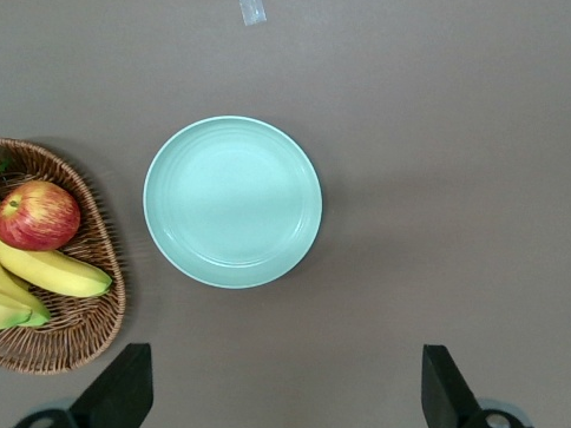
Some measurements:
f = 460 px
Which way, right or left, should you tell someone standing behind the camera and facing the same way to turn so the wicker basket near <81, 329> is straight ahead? left
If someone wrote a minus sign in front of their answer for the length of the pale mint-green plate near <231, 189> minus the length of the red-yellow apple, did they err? yes
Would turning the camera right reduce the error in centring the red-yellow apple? no
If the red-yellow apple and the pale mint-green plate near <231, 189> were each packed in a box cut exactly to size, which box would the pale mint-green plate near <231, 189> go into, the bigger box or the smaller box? the bigger box
